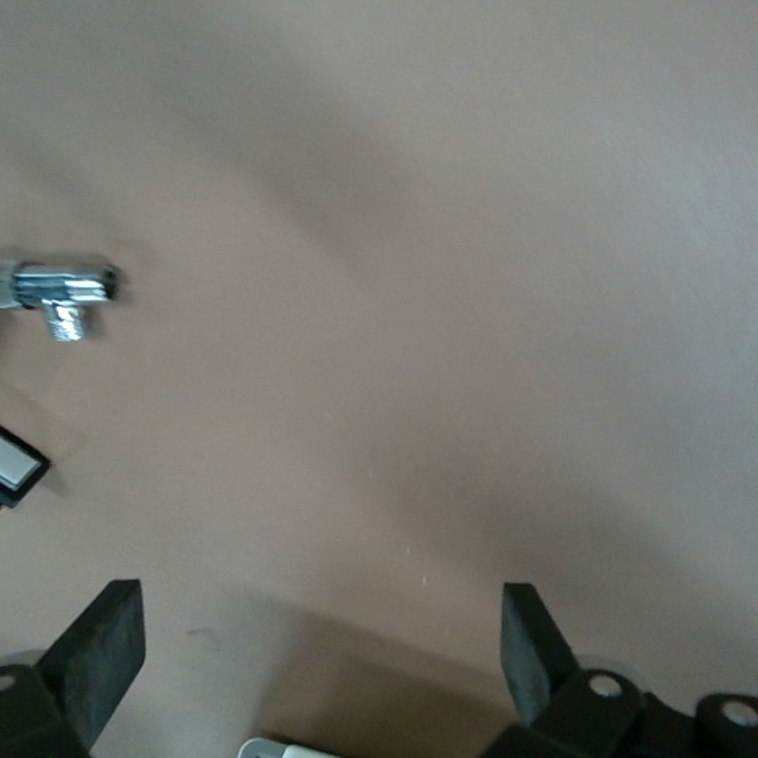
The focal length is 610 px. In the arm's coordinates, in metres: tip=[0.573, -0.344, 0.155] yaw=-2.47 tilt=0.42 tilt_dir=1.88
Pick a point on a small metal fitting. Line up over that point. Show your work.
Small metal fitting: pixel (59, 292)
Spot straight below the gripper: (386, 364)
Offset right in the image ≈ -0.155 m
Offset up in the image ≈ 0.040 m
Image right, in the arm's axes = (cos(yaw), sin(yaw)) = (cos(-2.47), sin(-2.47)) = (-0.783, -0.622)
Image up, in the arm's axes = (-sin(yaw), cos(yaw)) = (0.622, -0.783)
Move = offset right * image right + offset up * image up = -0.155 * (-0.783, -0.622) + 0.040 * (0.622, -0.783) = (0.146, 0.065) m
Target = tip + move = (0.573, -0.344) + (0.146, 0.065) = (0.719, -0.279) m
Length of the move = sqrt(0.146^2 + 0.065^2) = 0.160 m
Already lined up (within 0.02 m)? 0.160 >= 0.02, so no
